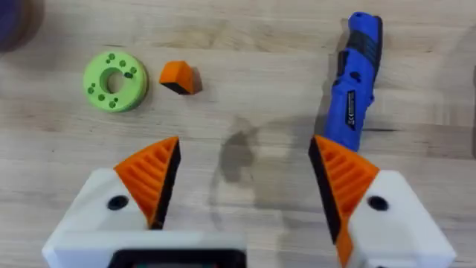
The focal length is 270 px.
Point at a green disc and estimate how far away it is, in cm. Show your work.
Pixel: (113, 62)
Endpoints: (83, 81), (146, 81)
Apparent size = 146 - 83 = 63 px
Real size ~ 9.0 cm
Depth = focal length * real size / apparent size = 270 * 9.0 / 63 = 38.6 cm
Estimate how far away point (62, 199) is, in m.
0.410
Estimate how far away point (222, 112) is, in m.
0.399
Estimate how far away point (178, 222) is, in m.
0.397
